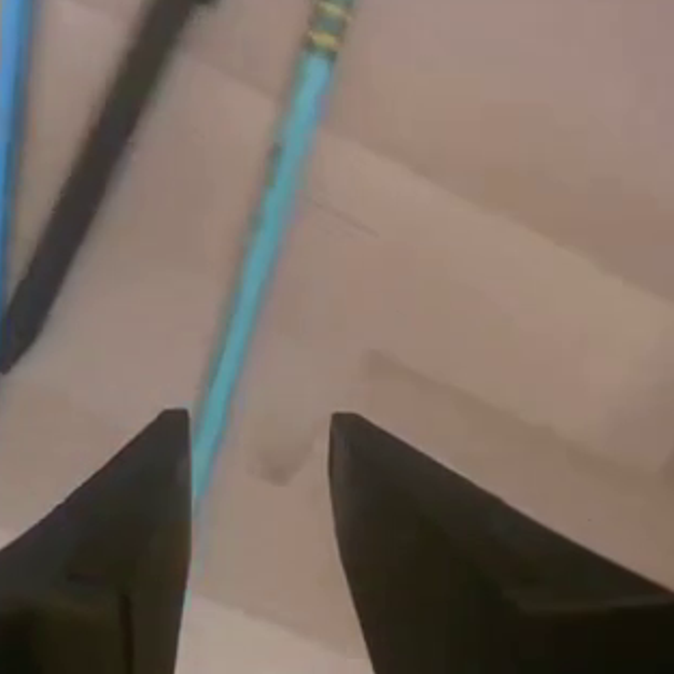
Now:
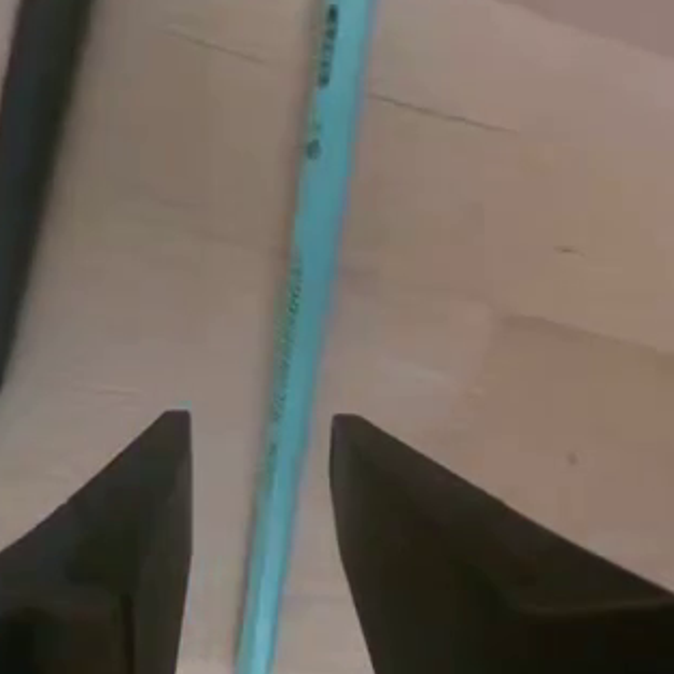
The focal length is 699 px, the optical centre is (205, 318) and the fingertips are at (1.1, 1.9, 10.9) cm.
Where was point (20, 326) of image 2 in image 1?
[56, 302]
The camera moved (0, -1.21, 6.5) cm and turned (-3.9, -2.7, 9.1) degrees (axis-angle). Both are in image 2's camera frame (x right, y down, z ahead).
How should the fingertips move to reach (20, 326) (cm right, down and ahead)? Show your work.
Same point in image 1: (56, 302)
Lens distortion: small
Corrected for the turn = (56, 302) rotated by (3.9, 2.7, -9.1) degrees = (85, 276)
Shift in x = 85 - 20 = 65 px
Pixels from centre = 85 - 205 = -120 px
Depth = (focal length * move right - pixels from centre * move ahead) / shift = (699 * 0 - (-120) * 6.5) / 65 = (0 - (-780)) / 65 = 780 / 65 = 12.0 cm
Right of the camera = (x - centre x) * depth / focal length = (20 - 205) * 12.0 / 699 = -3.2 cm
Down from the camera = (y - centre y) * depth / focal length = (326 - 318) * 12.0 / 699 = 0.1 cm
Offset = (right, down, depth) - fingertips = (-3.2, 0.1, 12.0) - (1.1, 1.9, 10.9) = (-4.3, -1.8, 1.1) cm
If I closed now, would that point be between the fingertips? no
